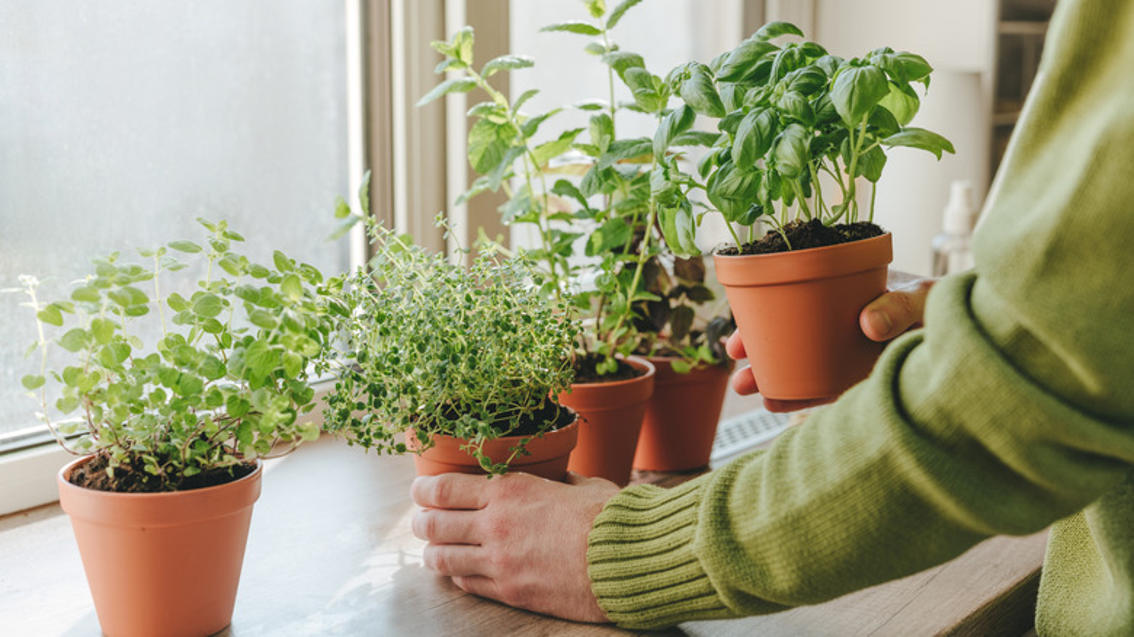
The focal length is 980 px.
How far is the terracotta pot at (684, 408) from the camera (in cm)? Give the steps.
Edges: (669, 357), (669, 473)
Physical span ≈ 14.5 cm
Span in pixels = 473 − 357 = 116 px
Distance = focal length × physical span / span in pixels = 980 × 14.5 / 116 = 122.5 cm
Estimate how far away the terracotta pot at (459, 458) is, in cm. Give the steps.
Edges: (413, 457), (576, 445)
Physical span ≈ 14.8 cm
Span in pixels = √((576 − 413)² + (457 − 445)²) = 163 px
Distance = focal length × physical span / span in pixels = 980 × 14.8 / 163 = 89.0 cm
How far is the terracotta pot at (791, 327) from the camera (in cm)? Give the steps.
Edges: (713, 260), (892, 260)
Physical span ≈ 16.0 cm
Span in pixels = 892 − 713 = 179 px
Distance = focal length × physical span / span in pixels = 980 × 16.0 / 179 = 87.6 cm
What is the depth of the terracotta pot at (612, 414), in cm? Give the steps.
Edges: (622, 358), (622, 486)
Physical span ≈ 14.0 cm
Span in pixels = 486 − 358 = 128 px
Distance = focal length × physical span / span in pixels = 980 × 14.0 / 128 = 107.2 cm
